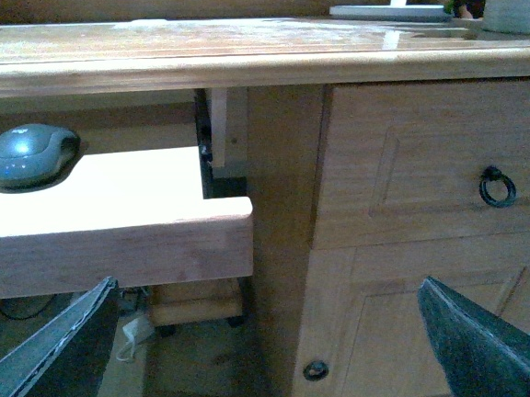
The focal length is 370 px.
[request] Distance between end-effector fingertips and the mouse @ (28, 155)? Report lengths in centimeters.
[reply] about 23.4 cm
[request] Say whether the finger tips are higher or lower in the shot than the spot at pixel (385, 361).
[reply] higher
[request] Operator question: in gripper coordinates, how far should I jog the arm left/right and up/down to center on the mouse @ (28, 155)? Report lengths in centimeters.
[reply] left 15.8 cm / down 2.8 cm
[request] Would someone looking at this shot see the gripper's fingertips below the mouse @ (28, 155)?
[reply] yes
